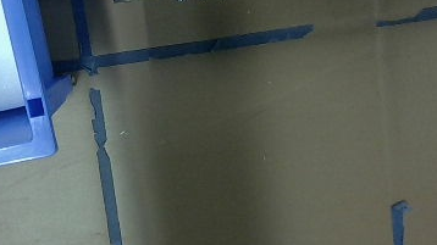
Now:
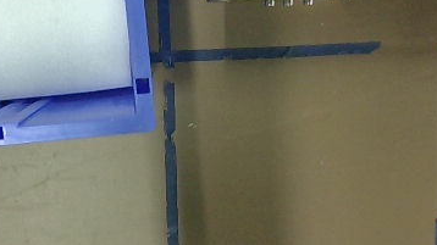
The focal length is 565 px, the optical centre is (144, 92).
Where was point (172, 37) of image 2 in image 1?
[92, 41]
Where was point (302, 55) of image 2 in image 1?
[232, 47]
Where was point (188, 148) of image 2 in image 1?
[123, 157]
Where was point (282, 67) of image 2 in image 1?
[212, 62]
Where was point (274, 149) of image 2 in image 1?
[213, 149]
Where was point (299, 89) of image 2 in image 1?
[233, 83]
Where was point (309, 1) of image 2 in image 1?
out of view
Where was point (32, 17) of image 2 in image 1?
out of view
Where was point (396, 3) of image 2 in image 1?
out of view
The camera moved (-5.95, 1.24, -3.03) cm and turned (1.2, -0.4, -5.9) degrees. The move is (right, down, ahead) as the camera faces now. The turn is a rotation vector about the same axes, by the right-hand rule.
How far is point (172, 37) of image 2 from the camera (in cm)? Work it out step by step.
Match in image 1: (92, 41)
Lens distortion: small
Corrected for the turn = (92, 41) rotated by (-1.2, 0.4, 5.9) degrees = (101, 48)
Shift in x = 101 - 172 = -71 px
Pixels from centre = 101 - 144 = -43 px
Depth = (focal length * move right - pixels from centre * move ahead) / shift = (565 * (-5.95) - (-43) * (-3.03)) / (-71) = (-3361.75 - 130.29) / (-71) = -3492.04 / (-71) = 49.2 cm
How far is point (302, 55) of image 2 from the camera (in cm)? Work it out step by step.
Match in image 1: (232, 47)
Lens distortion: small
Corrected for the turn = (232, 47) rotated by (-1.2, 0.4, 5.9) degrees = (239, 68)
Shift in x = 239 - 302 = -63 px
Pixels from centre = 239 - 144 = 95 px
Depth = (focal length * move right - pixels from centre * move ahead) / shift = (565 * (-5.95) - 95 * (-3.03)) / (-63) = (-3361.75 - (-287.85)) / (-63) = -3073.9 / (-63) = 48.8 cm
